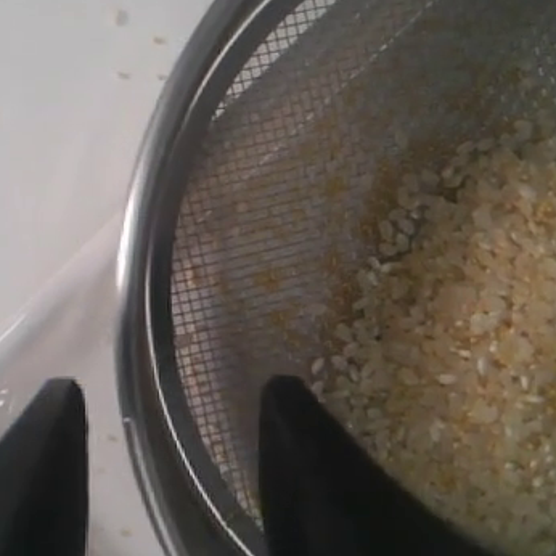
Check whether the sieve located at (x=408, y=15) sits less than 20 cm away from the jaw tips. yes
